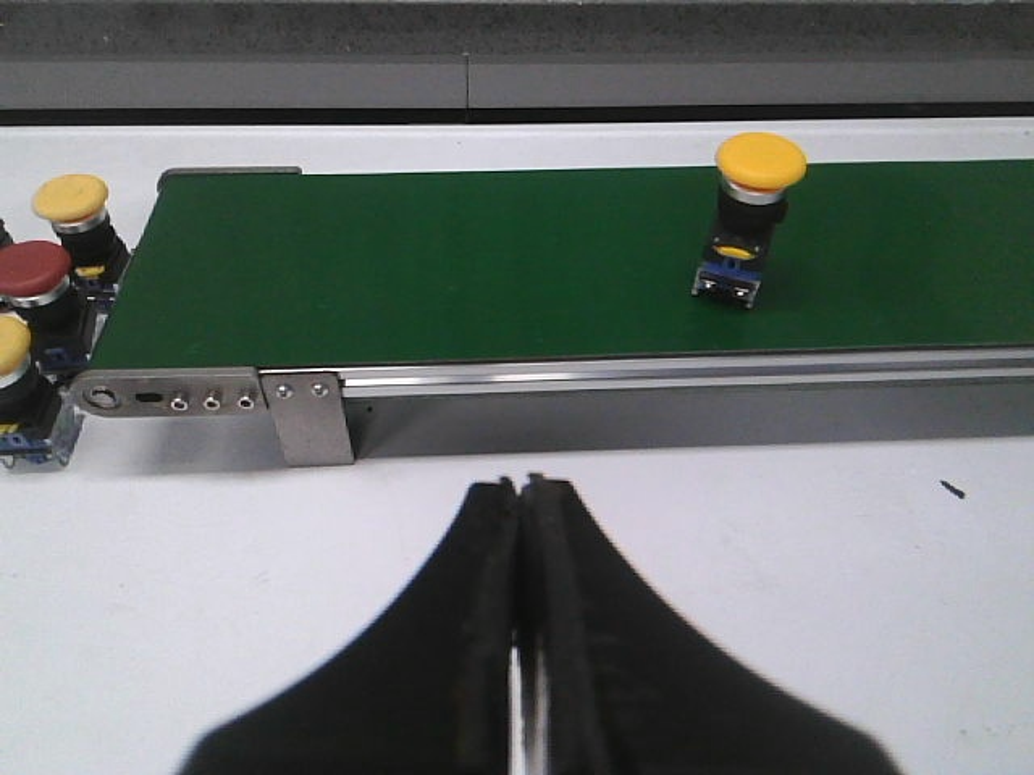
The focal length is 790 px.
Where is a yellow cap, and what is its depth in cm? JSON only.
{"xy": [755, 160], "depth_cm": 34.1}
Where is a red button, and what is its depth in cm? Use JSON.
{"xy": [34, 267], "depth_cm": 38.3}
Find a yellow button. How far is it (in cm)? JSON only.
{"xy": [16, 338], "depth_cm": 35.3}
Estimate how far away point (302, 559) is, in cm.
36.3
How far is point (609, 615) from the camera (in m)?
0.080
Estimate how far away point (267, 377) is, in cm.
34.9
